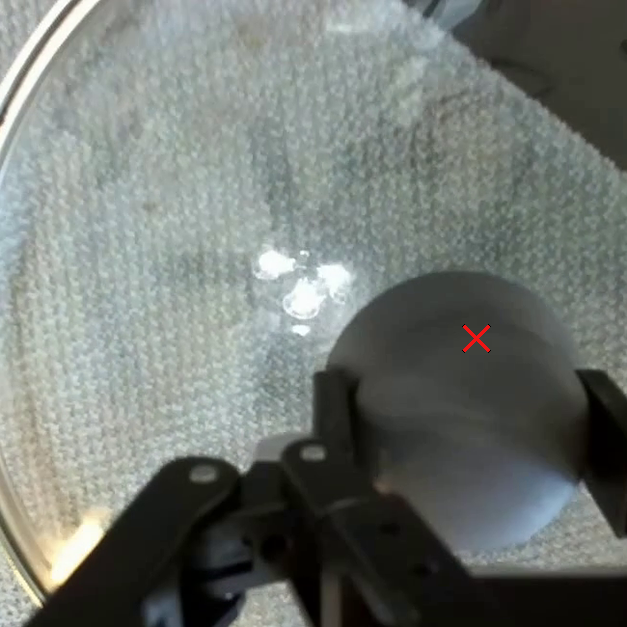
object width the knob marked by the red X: 0.05 meters
